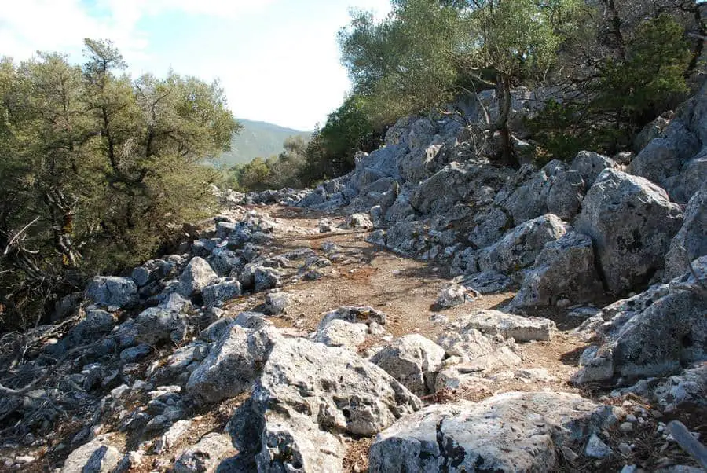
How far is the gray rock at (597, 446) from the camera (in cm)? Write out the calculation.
Edges: (589, 437), (609, 457)
True size ~ 24.6 cm
Apparent size = sqrt((609 - 589)**2 + (457 - 437)**2) = 28 px
Focal length ~ 450 px
Distance = focal length * true size / apparent size = 450 * 24.6 / 28 = 395.4 cm
